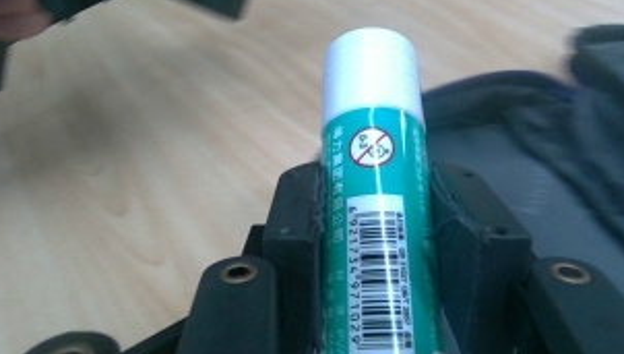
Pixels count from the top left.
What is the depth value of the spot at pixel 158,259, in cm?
21.1 cm
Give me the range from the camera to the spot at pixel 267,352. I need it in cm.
5.4 cm
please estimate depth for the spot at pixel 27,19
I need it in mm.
197 mm
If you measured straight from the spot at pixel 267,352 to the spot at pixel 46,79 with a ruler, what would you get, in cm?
33.1 cm
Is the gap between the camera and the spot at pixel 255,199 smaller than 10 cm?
no
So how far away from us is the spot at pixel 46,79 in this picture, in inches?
12.6 in
